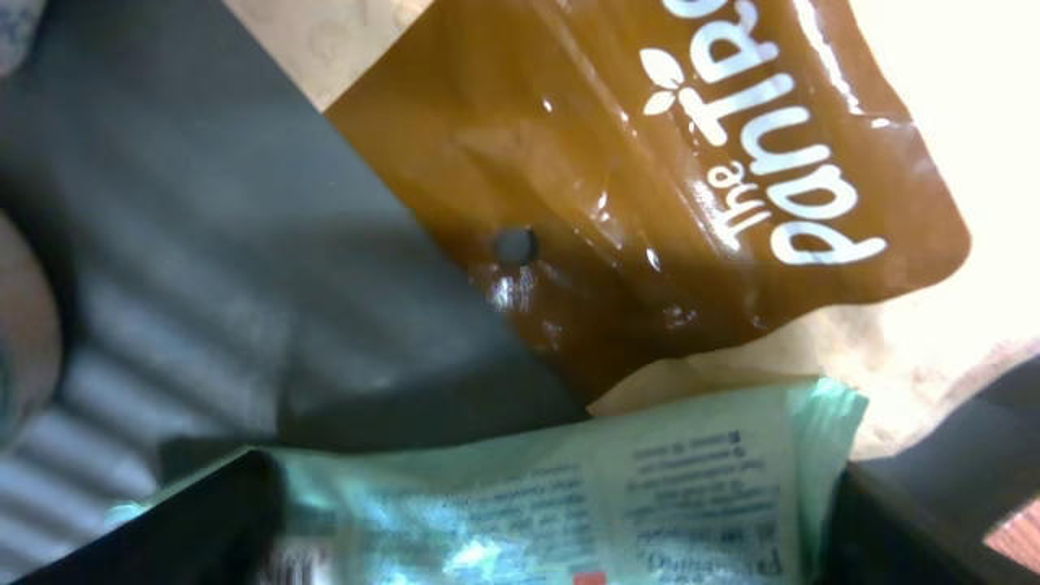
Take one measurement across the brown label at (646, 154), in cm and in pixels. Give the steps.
Actual size: about 6.5 cm
Edge pixels: (429, 227), (881, 76)
Apparent size = sqrt((881 - 429)^2 + (227 - 76)^2) = 477 px
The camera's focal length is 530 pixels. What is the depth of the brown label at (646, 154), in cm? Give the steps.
Distance = focal length * actual size / apparent size = 530 * 6.5 / 477 = 7.2 cm
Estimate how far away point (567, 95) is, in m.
0.07
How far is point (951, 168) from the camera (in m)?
0.07
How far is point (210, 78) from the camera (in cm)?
7.8
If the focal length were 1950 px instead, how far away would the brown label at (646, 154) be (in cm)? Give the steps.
Distance = focal length * actual size / apparent size = 1950 * 6.5 / 477 = 26.6 cm
